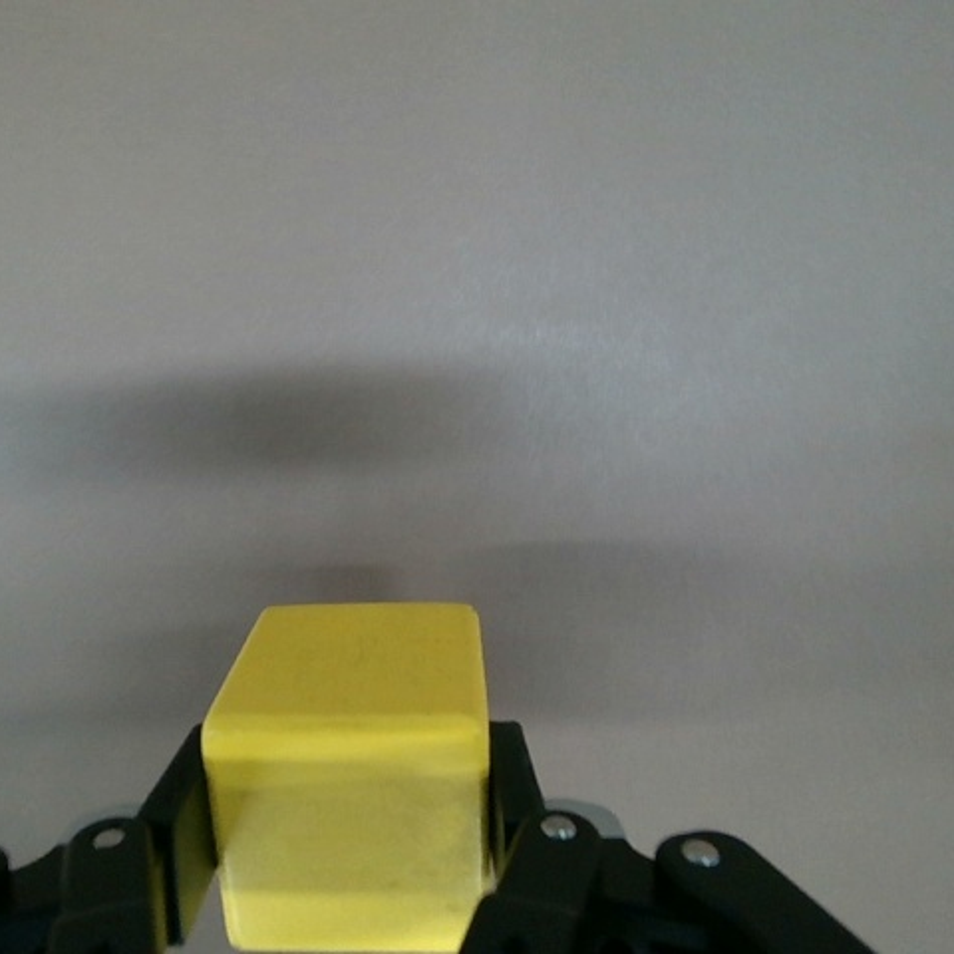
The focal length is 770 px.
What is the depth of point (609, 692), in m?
0.237
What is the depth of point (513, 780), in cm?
13.2
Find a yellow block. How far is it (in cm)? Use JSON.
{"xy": [346, 730], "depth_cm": 12.9}
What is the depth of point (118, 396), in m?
0.234
